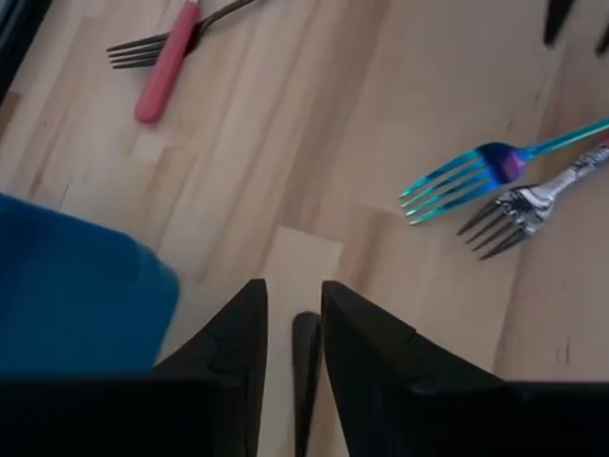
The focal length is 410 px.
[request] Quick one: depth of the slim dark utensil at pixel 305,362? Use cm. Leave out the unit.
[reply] 23.1
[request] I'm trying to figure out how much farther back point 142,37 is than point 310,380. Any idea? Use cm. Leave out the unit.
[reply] 7.8
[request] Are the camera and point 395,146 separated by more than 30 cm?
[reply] no
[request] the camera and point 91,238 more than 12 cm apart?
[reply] yes
